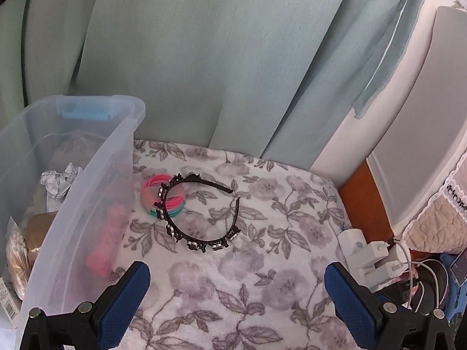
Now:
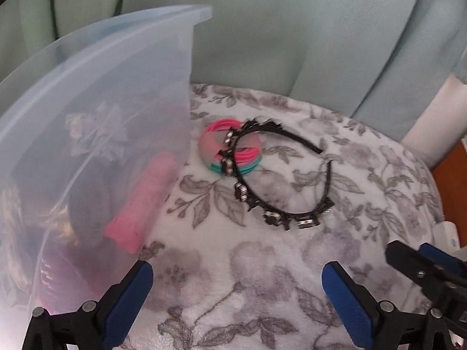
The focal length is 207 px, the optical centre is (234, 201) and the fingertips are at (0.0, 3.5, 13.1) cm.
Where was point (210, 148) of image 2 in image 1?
[148, 200]
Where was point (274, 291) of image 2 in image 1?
[200, 293]
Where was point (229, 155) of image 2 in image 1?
[161, 205]
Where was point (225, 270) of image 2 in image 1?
[167, 282]
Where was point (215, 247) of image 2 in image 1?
[159, 268]
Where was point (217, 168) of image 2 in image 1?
[154, 213]
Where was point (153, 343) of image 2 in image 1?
[127, 337]
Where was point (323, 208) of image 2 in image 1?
[231, 235]
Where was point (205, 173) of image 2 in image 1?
[146, 217]
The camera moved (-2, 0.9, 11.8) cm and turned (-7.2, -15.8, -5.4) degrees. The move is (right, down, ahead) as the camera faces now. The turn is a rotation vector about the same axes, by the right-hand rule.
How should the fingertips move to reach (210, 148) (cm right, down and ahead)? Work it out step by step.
In image 1: (148, 200)
Lens distortion: small
With the camera's turn undone = (148, 200) rotated by (7.2, 15.8, 5.4) degrees = (211, 170)
Shift in y = 170 - 148 = 22 px
Pixels from centre = 170 - 201 = -31 px
Depth = (focal length * move down - pixels from centre * move ahead) / shift = (207 * 0.9 - (-31) * 11.8) / 22 = (186.3 - (-365.8)) / 22 = 552.1 / 22 = 25.1 cm
Right of the camera ~ -3.0 cm
Down from the camera ~ -6.6 cm
Offset = (right, down, depth) - fingertips = (-3.0, -6.6, 25.1) - (0.0, 3.5, 13.1) = (-3.0, -10.1, 12.0) cm
Would closing now pinch that exact spot? no
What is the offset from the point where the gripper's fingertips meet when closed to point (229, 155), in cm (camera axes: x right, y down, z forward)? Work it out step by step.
In image 1: (161, 205)
Lens distortion: too large to triangulate
Depth by eye ~ 24.4 cm
Right of the camera = (x - centre x) * depth / focal length = (229 - 234) * 24.4 / 207 = -0.6 cm
Down from the camera = (y - centre y) * depth / focal length = (155 - 201) * 24.4 / 207 = -5.4 cm
Offset = (right, down, depth) - fingertips = (-0.6, -5.4, 24.4) - (0.0, 3.5, 13.1) = (-0.6, -8.9, 11.3) cm
Would closing now pinch that exact spot? no
